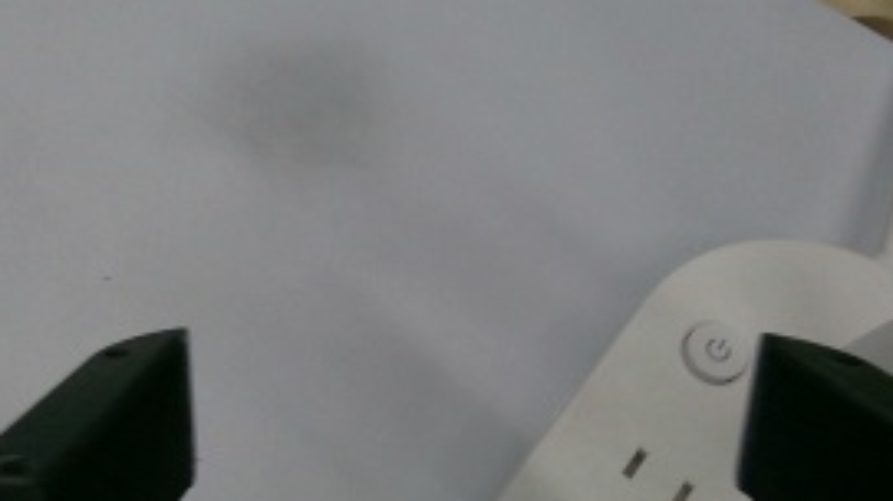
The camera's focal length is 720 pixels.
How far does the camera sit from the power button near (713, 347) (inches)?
From where the picture was taken, the power button near (713, 347) is about 7.1 in away.
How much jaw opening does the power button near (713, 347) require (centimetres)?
The width across the power button near (713, 347) works out to 1.6 cm.
